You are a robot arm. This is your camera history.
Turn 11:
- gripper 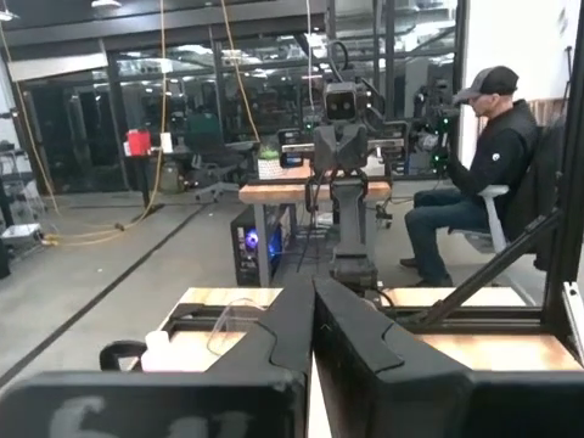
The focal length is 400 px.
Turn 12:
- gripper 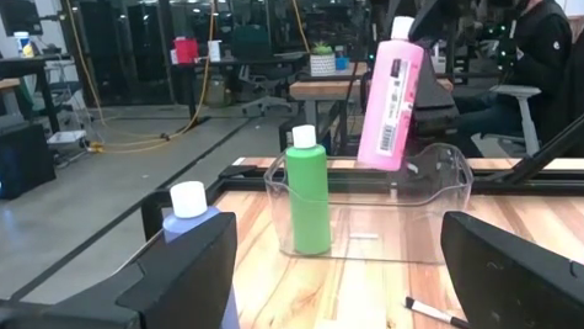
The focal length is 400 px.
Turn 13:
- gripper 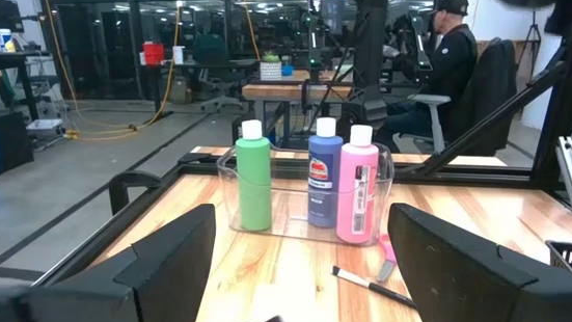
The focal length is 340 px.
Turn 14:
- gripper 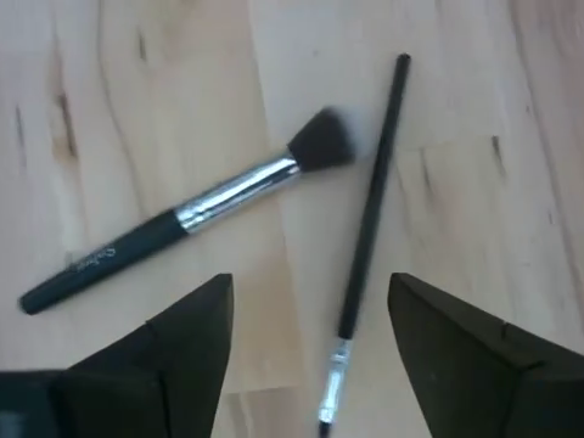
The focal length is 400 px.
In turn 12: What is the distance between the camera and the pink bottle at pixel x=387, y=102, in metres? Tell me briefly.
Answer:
Somewhere near 0.4 m.
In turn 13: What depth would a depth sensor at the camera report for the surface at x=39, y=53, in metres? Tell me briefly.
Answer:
3.4 m, roughly.
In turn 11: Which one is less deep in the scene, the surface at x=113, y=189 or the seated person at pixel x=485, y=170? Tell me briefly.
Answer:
The nearer one is the seated person at pixel x=485, y=170.
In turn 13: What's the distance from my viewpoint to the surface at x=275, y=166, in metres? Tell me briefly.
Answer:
Roughly 0.7 m from the viewpoint.
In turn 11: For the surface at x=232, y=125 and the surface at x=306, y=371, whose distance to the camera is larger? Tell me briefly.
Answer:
The surface at x=232, y=125, by depth.
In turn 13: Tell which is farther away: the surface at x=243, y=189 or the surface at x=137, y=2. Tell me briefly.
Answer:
Looks like the surface at x=137, y=2.
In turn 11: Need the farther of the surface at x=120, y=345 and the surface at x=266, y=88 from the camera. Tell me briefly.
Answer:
The surface at x=266, y=88 lies farther out.
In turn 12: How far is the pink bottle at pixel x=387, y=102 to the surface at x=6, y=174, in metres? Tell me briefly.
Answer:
~3.4 m
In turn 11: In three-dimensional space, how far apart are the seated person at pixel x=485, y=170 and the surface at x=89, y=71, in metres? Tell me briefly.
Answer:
Close to 4.7 m.
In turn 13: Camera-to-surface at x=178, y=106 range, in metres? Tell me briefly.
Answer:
About 4.9 m from the camera.
